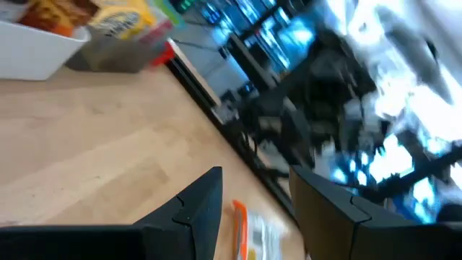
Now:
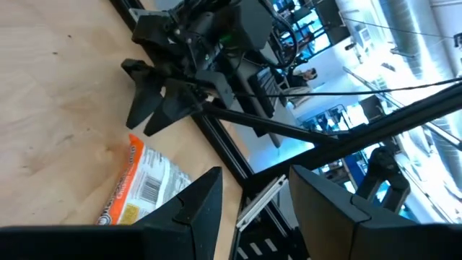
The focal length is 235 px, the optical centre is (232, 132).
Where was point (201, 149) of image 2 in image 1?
[269, 204]
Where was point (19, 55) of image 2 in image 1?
[178, 160]
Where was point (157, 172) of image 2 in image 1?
[258, 226]
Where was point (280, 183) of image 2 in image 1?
hidden
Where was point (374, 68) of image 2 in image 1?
[399, 102]
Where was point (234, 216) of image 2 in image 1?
[303, 259]
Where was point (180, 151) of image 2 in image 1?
[258, 208]
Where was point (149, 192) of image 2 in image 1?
[257, 240]
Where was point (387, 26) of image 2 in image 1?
[403, 62]
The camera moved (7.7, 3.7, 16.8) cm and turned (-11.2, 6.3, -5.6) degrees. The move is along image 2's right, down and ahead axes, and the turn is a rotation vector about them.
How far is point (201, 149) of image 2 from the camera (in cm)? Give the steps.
Match in image 1: (269, 204)
Lens distortion: small
With the camera's turn undone = (269, 204) rotated by (11.2, -6.3, 5.6) degrees = (237, 157)
Parallax in x = 237 − 201 = 36 px
Pixels from centre = 237 − 232 = 5 px
Depth = (focal length × move right − pixels from centre × move ahead) ÷ parallax = (235 × 7.7 − 5 × 16.8) ÷ 36 = (1809.5 − 84) ÷ 36 = 1725.5 ÷ 36 = 47.9 cm
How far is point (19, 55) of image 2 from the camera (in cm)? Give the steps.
Match in image 1: (178, 160)
Lens distortion: small
With the camera's turn undone = (178, 160) rotated by (11.2, -6.3, 5.6) degrees = (150, 107)
Parallax in x = 150 − 19 = 131 px
Pixels from centre = 150 − 232 = -82 px
Depth = (focal length × move right − pixels from centre × move ahead) ÷ parallax = (235 × 7.7 − (-82) × 16.8) ÷ 131 = (1809.5 − (-1377.6)) ÷ 131 = 3187.1 ÷ 131 = 24.3 cm
